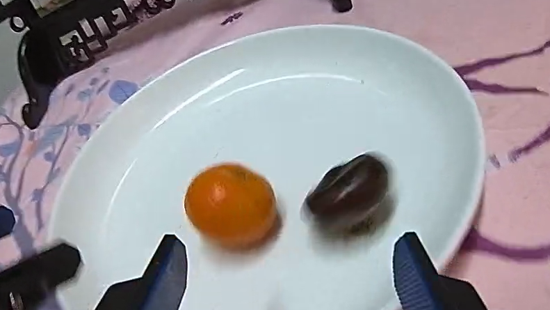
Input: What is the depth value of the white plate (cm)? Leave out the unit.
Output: 30
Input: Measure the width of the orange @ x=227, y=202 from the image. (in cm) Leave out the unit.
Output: 5
